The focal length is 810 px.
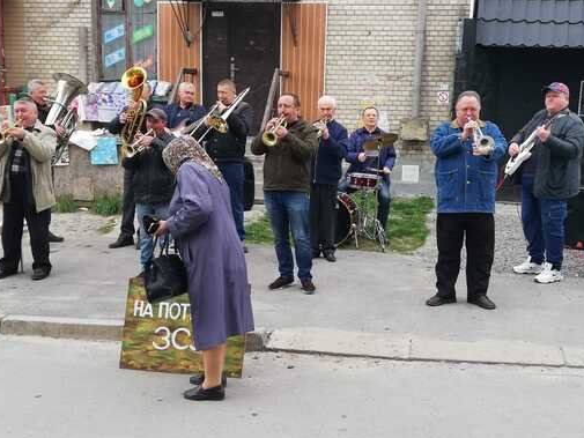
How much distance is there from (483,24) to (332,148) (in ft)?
15.4

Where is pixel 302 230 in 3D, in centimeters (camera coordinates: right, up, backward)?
(10, -11, -761)

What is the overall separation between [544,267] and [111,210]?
625 cm

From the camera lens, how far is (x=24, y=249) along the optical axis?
31.2 feet

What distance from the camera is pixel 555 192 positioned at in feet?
26.0

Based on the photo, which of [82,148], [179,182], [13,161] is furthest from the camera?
[82,148]

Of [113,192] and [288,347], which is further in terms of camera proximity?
[113,192]

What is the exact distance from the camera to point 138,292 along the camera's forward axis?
5837 millimetres

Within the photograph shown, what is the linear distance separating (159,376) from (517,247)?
5.68 meters

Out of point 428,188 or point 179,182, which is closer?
point 179,182

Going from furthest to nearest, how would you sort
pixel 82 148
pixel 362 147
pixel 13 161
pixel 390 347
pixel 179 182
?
1. pixel 82 148
2. pixel 362 147
3. pixel 13 161
4. pixel 390 347
5. pixel 179 182

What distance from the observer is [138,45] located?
576 inches

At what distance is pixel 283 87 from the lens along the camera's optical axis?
13805mm

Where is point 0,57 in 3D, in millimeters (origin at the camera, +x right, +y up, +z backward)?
(-5190, 2881, -14555)

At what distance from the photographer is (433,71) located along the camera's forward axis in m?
13.5

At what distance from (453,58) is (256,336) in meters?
8.38

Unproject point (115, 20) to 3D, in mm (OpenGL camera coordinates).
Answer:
(-3157, 3548, -14581)

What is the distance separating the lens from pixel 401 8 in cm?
1340

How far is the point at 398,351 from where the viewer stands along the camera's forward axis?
20.3 feet

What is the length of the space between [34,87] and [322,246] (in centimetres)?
401

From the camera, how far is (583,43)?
11937mm

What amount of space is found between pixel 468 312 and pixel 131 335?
119 inches

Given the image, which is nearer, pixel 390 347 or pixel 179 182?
pixel 179 182
